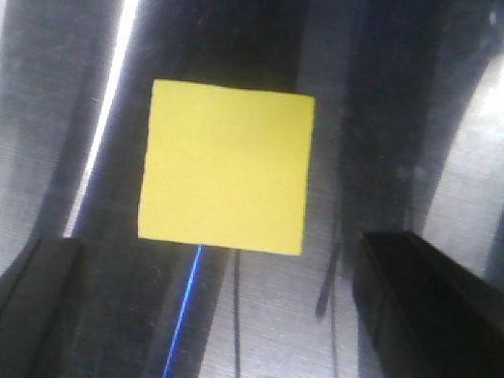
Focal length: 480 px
<question>Looking at the picture, what's the actual width of the yellow foam block seen at (225,179)? Measure in m. Return JSON.</question>
<answer>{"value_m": 0.060}</answer>
